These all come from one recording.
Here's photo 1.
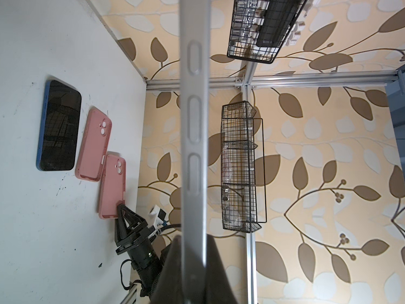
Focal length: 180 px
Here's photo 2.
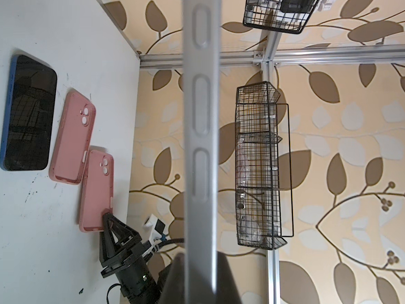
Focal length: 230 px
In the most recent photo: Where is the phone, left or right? left
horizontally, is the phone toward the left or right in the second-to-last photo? left
